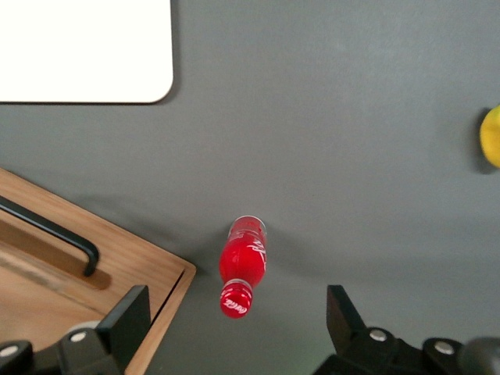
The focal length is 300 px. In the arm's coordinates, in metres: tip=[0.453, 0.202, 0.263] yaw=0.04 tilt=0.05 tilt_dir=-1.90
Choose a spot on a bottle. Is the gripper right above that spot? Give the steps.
Bottle: at (243, 263)
Going straight down, the gripper lands at: (250, 192)
Offset right in the picture ≈ -0.004 m
Offset up in the picture ≈ -0.050 m
Picture right, in the arm's axes = (cos(yaw), sin(yaw)) = (cos(0.04), sin(0.04)) = (0.999, 0.040)
Picture up, in the arm's axes = (-sin(yaw), cos(yaw)) = (-0.040, 0.999)
Move = offset right × picture right + offset up × picture up = -0.004 × (0.999, 0.040) + (-0.050) × (-0.040, 0.999) = (-0.002, -0.050) m
New position = tip + move = (0.453, 0.202) + (-0.002, -0.050) = (0.451, 0.152) m
Length of the move = √((-0.002)² + (-0.050)²) = 0.050 m
Lined up (within 0.02 m)? 0.050 ≥ 0.02, so no
